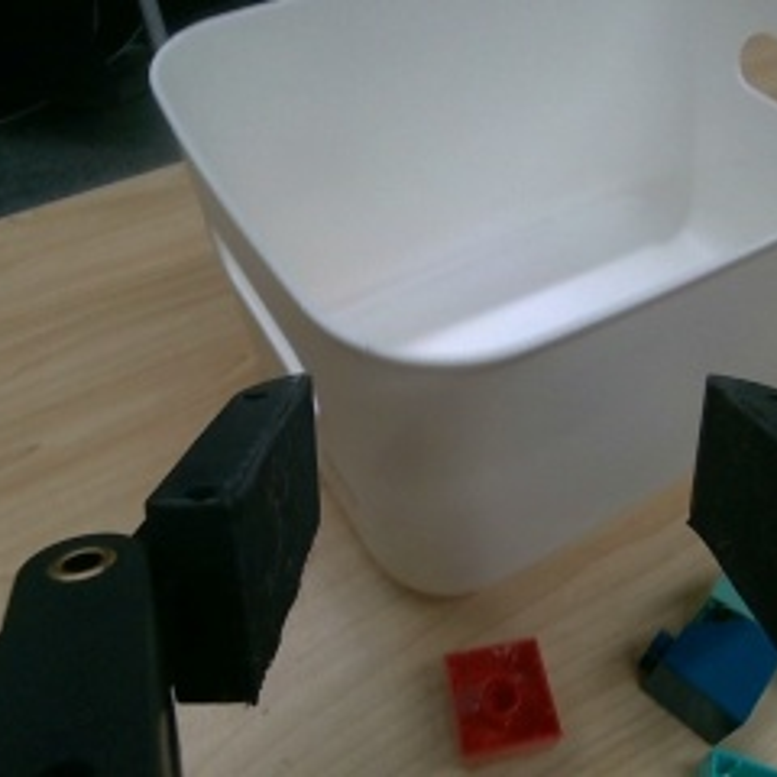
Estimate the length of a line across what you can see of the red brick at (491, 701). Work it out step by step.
Actual span ≈ 3.1 cm
Opposite edges: (454, 709), (549, 690)
Span in the image = sqrt((549 - 454)^2 + (709 - 690)^2) = 97 px
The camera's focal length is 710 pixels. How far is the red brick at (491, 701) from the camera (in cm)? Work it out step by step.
Distance from the camera = focal length * actual span / span in the image = 710 * 3.1 / 97 = 22.7 cm
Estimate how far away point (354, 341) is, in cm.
14.5
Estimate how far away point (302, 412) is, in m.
0.095
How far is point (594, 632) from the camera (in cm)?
25.7
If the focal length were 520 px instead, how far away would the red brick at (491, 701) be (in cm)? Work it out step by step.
Distance from the camera = focal length * actual span / span in the image = 520 * 3.1 / 97 = 16.6 cm
